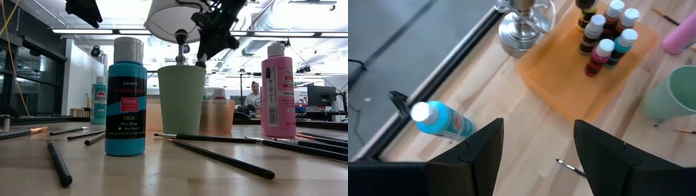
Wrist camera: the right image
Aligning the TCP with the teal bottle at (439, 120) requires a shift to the left.
